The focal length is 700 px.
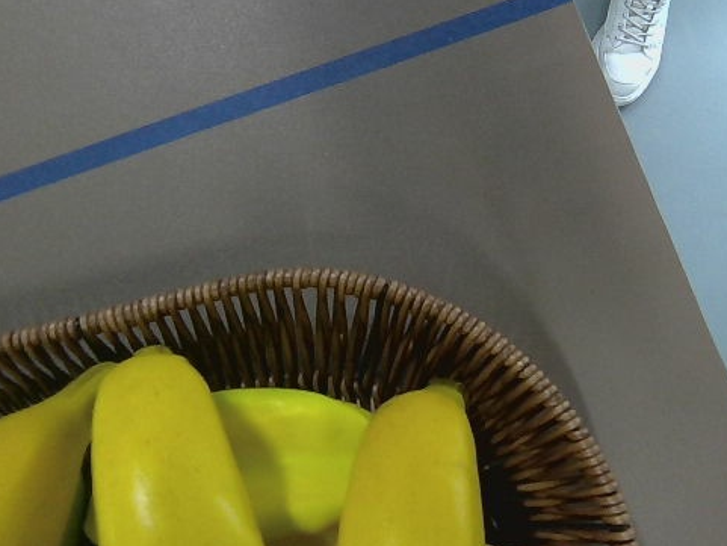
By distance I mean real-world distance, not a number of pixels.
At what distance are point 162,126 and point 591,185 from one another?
179 millimetres

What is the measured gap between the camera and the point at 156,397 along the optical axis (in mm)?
187

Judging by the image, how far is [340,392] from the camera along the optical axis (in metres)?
0.271

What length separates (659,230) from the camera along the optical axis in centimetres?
27.4

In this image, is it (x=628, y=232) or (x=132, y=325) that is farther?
(x=628, y=232)

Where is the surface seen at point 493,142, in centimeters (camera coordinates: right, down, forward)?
(5.3, -5.3, 28.2)

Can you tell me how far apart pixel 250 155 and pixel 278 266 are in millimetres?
48

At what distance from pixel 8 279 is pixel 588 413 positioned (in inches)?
9.44

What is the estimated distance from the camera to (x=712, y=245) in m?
1.112

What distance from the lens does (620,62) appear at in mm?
1101

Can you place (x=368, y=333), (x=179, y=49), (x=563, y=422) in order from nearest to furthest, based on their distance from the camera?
(x=563, y=422), (x=368, y=333), (x=179, y=49)

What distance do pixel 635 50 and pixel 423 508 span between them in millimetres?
1102

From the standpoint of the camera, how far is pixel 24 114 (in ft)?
0.979

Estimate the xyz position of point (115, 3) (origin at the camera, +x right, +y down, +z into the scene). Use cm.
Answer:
(-10.5, -11.5, 29.9)

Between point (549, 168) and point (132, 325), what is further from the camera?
point (549, 168)

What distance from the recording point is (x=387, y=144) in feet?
0.937

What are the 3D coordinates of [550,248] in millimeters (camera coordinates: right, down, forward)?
(76, -10, 277)

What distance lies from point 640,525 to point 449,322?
0.382ft

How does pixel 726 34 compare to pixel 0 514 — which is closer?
pixel 0 514

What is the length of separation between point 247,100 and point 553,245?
0.140m

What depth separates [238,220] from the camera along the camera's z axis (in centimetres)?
28.8

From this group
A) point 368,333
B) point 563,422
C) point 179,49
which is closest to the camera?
point 563,422

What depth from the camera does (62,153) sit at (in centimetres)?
29.6
